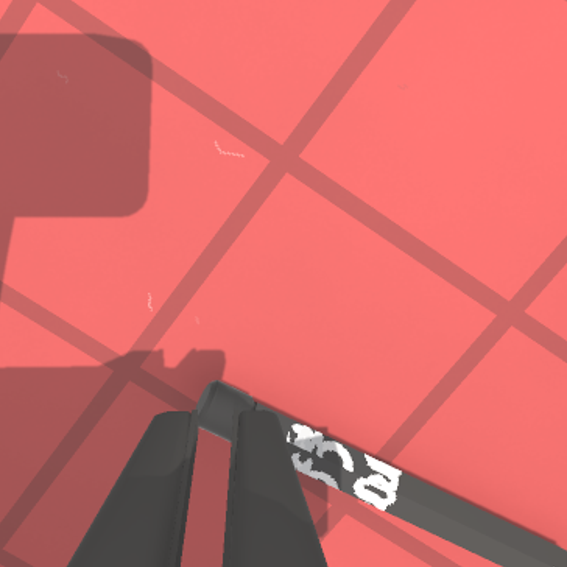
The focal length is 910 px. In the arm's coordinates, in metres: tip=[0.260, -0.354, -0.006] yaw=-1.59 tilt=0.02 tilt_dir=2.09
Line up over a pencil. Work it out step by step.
Pencil: pixel (396, 491)
Going straight down, the gripper lands at: (232, 300)
Gap right in the image ≈ 0.033 m
Gap up in the image ≈ -0.038 m
Image right, in the arm's axes = (cos(yaw), sin(yaw)) = (cos(-1.59), sin(-1.59)) = (-0.019, -1.000)
Image up, in the arm's axes = (-sin(yaw), cos(yaw)) = (1.000, -0.019)
Move = gap right · image right + gap up · image up = 0.033 · (-0.019, -1.000) + (-0.038) · (1.000, -0.019) = (-0.039, -0.032) m
Target = tip + move = (0.260, -0.354) + (-0.039, -0.032) = (0.221, -0.386) m
Distance to move = √((-0.039)² + (-0.032)²) = 0.050 m
Lined up before moving (within 0.02 m)? 0.050 ≥ 0.02, so no
